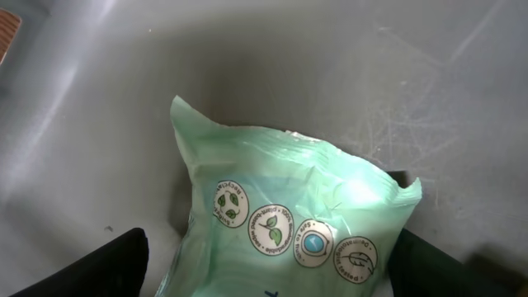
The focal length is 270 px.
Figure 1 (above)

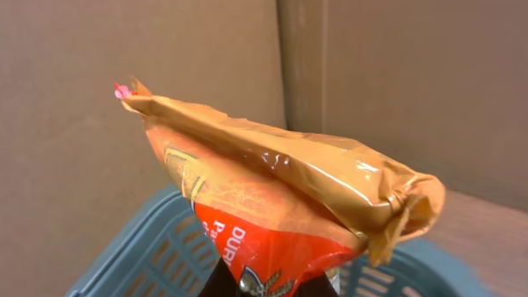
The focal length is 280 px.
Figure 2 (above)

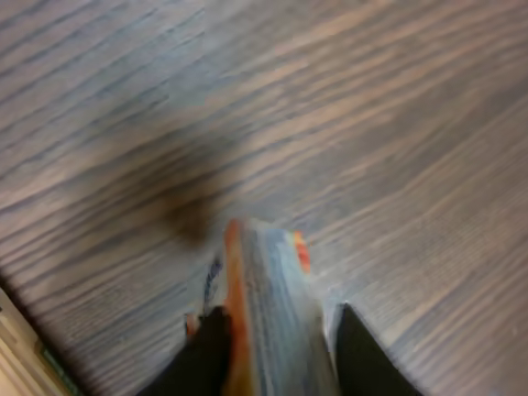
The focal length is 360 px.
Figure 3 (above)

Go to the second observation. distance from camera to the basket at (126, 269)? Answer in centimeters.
26.0 centimeters
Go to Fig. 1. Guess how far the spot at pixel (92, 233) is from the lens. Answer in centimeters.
12.0 centimeters
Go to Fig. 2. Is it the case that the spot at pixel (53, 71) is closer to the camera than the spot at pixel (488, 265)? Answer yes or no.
yes
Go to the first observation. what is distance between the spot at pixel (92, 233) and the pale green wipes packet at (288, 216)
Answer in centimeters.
9.4 centimeters
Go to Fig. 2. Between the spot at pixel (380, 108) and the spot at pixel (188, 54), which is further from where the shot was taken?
the spot at pixel (380, 108)
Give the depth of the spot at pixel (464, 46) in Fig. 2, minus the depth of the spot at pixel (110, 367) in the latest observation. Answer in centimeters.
23.0 centimeters
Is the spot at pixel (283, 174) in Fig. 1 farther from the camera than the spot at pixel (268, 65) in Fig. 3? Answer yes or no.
no
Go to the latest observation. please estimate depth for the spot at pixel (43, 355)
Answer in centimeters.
14.8 centimeters
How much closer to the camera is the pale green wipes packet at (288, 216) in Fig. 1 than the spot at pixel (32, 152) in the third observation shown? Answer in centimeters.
6.0 centimeters
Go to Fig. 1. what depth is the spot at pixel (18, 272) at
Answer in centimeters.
12.8 centimeters
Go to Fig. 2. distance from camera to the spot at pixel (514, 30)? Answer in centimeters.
36.0 centimeters
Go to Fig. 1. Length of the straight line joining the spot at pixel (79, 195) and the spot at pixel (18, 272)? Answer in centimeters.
5.3 centimeters
